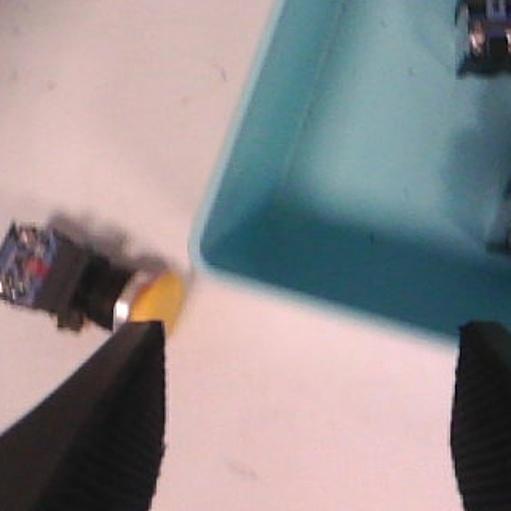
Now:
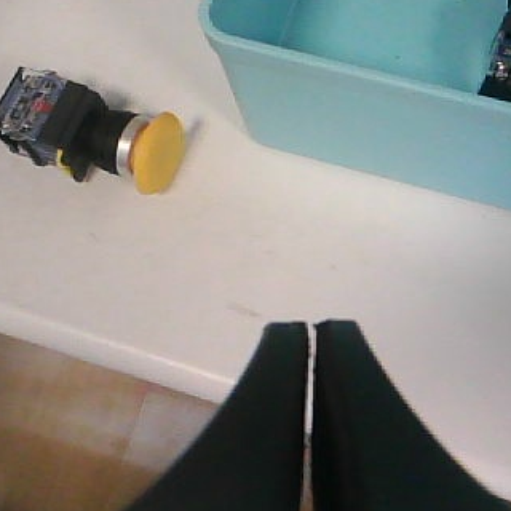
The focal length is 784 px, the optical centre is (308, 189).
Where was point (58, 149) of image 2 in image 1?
[54, 313]
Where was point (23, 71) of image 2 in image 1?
[16, 223]
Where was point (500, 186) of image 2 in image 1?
hidden
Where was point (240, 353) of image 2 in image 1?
out of view
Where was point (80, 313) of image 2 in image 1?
hidden
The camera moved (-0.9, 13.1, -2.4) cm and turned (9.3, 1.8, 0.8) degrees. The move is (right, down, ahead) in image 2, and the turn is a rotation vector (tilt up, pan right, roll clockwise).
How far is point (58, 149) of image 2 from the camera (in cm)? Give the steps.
Same point in image 1: (54, 313)
Lens distortion: small
Without the rotation = (54, 313) rotated by (-9.3, -1.8, -0.8) degrees = (18, 454)
Disparity in y = 454 - 149 = 305 px
Pixels from centre = 454 - 189 = 265 px
Depth = (focal length * move down - pixels from centre * move ahead) / disparity = (784 * 13.1 - 265 * (-2.4)) / 305 = (10270.4 - (-636)) / 305 = 10906.4 / 305 = 35.8 cm
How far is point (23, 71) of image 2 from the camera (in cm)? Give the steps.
Same point in image 1: (16, 223)
Lens distortion: small
Without the rotation = (16, 223) rotated by (-9.3, -1.8, -0.8) degrees = (-18, 358)
Disparity in y = 358 - 71 = 287 px
Pixels from centre = 358 - 189 = 169 px
Depth = (focal length * move down - pixels from centre * move ahead) / disparity = (784 * 13.1 - 169 * (-2.4)) / 287 = (10270.4 - (-405.6)) / 287 = 10676 / 287 = 37.2 cm
